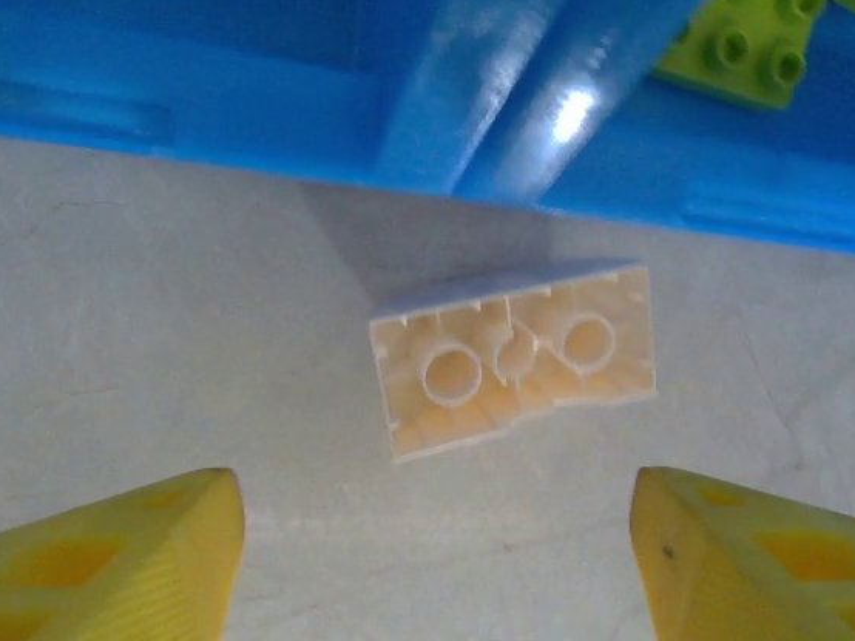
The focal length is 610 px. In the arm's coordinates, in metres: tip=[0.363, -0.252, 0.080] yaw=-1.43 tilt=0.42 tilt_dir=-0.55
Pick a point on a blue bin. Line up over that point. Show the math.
Blue bin: at (148, 132)
Where the gripper would land: (386, 417)
Error right in the image: about -0.038 m
Error up in the image: about 0.055 m
Image right, in the arm's axes = (cos(yaw), sin(yaw)) = (cos(-1.43), sin(-1.43)) = (0.140, -0.990)
Image up, in the arm's axes = (-sin(yaw), cos(yaw)) = (0.990, 0.140)
Move = error right * image right + error up * image up = -0.038 * (0.140, -0.990) + 0.055 * (0.990, 0.140) = (0.049, 0.045) m
Goal = tip + move = (0.363, -0.252) + (0.049, 0.045) = (0.412, -0.207) m
Distance to move = sqrt(0.049^2 + 0.045^2) = 0.067 m
Already lined up (within 0.02 m)? 0.067 >= 0.02, so no
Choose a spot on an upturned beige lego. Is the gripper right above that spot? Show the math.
Upturned beige lego: at (513, 357)
Where the gripper would land: (386, 417)
Error right in the image: about 0.029 m
Error up in the image: about 0.010 m
Image right, in the arm's axes = (cos(yaw), sin(yaw)) = (cos(-1.43), sin(-1.43)) = (0.140, -0.990)
Image up, in the arm's axes = (-sin(yaw), cos(yaw)) = (0.990, 0.140)
Move = error right * image right + error up * image up = 0.029 * (0.140, -0.990) + 0.010 * (0.990, 0.140) = (0.014, -0.027) m
Goal = tip + move = (0.363, -0.252) + (0.014, -0.027) = (0.377, -0.279) m
Distance to move = sqrt(0.014^2 + (-0.027)^2) = 0.030 m
Lined up (within 0.02 m)? 0.030 >= 0.02, so no
